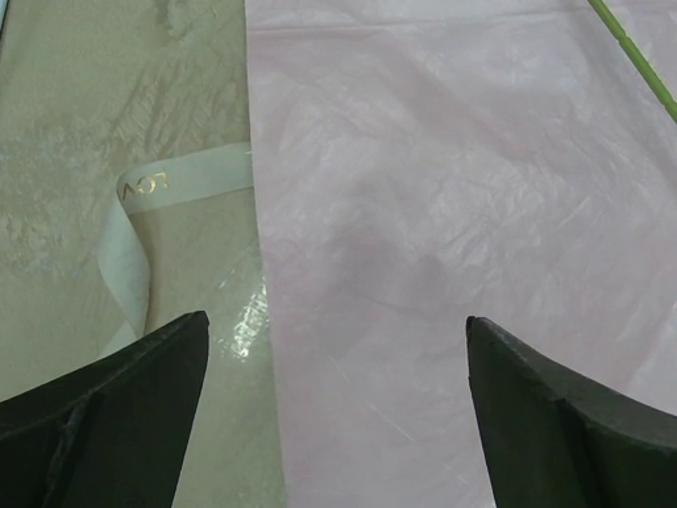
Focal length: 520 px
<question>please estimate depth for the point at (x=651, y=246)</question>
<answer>0.260 meters.</answer>
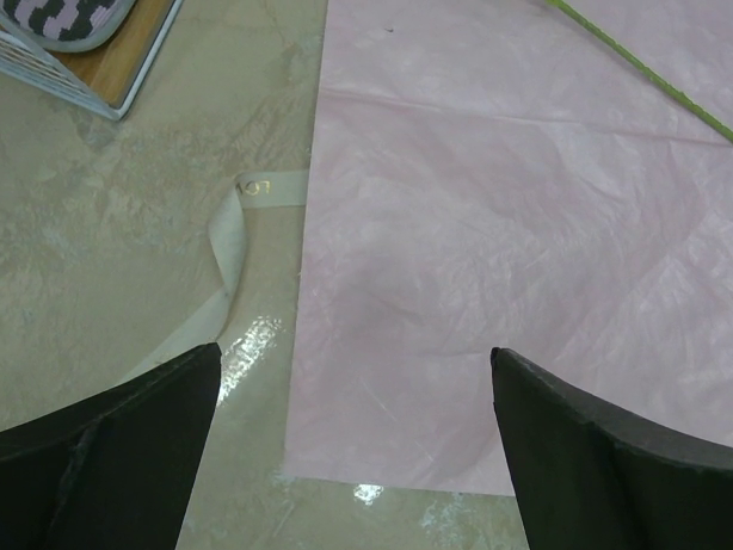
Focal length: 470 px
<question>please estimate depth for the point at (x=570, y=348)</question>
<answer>0.326 meters.</answer>
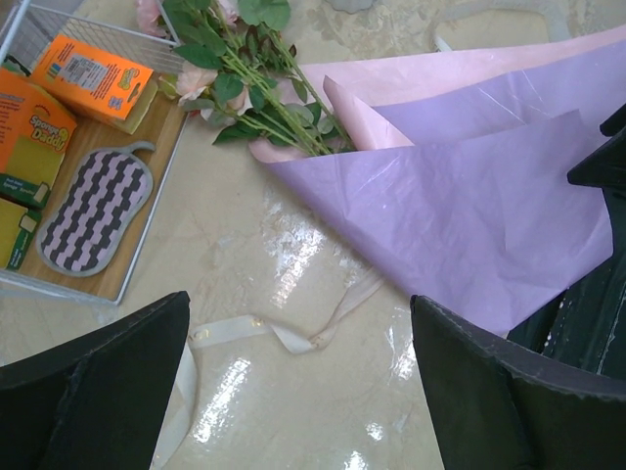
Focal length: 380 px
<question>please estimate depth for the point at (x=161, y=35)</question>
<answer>0.434 meters.</answer>
